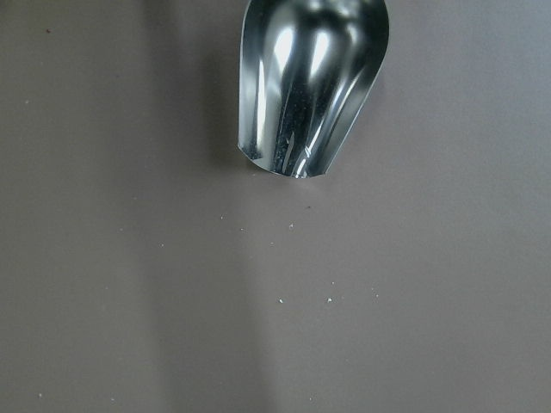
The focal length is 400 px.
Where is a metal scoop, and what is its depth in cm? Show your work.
Position in the image: (312, 82)
Endpoints: (238, 87), (369, 89)
Apparent size = √((369 − 238)² + (89 − 87)²) = 131 px
True size ≈ 9.1 cm
Distance = focal length × true size / apparent size = 400 × 9.1 / 131 = 27.8 cm
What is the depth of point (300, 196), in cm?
31.3
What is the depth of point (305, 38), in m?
0.28
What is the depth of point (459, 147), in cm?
30.1
